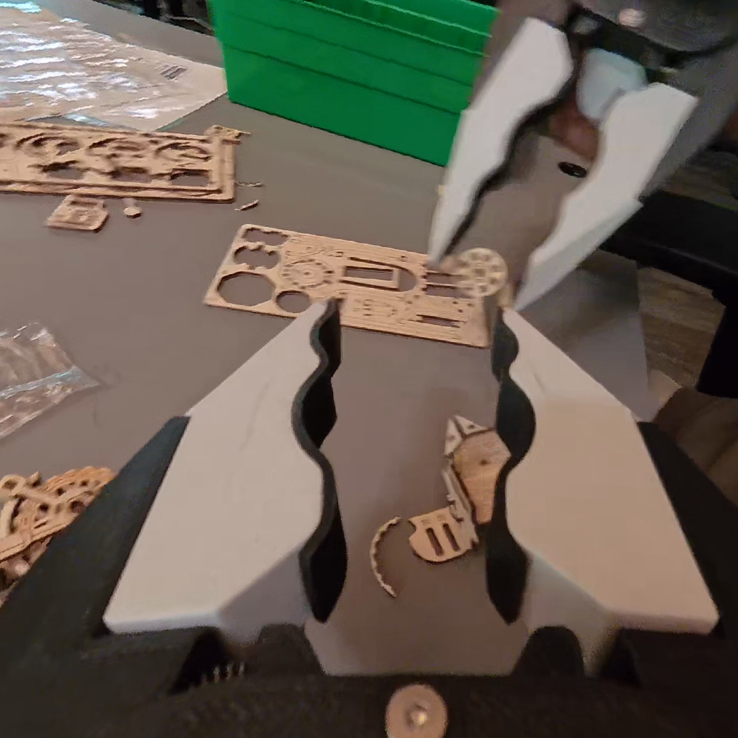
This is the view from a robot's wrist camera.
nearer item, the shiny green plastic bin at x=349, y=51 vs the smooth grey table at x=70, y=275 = The smooth grey table
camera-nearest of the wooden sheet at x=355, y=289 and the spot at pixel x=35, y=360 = The spot at pixel x=35, y=360
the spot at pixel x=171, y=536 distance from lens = 7.6cm
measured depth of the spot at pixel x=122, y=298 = 30.6cm
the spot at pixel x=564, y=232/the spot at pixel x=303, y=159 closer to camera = The spot at pixel x=564, y=232
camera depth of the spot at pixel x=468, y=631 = 19.7cm
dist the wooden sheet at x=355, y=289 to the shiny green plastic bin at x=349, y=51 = 24.3cm
